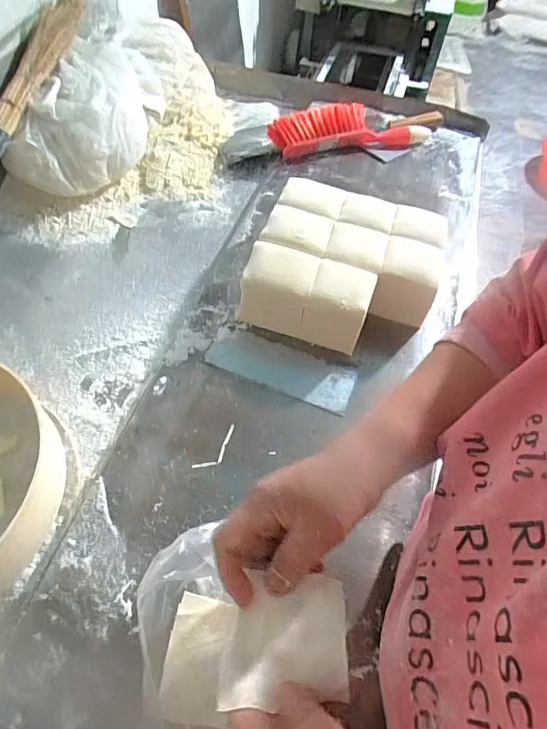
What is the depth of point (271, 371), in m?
0.617
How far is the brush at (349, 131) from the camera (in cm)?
90.7
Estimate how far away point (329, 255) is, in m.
0.622
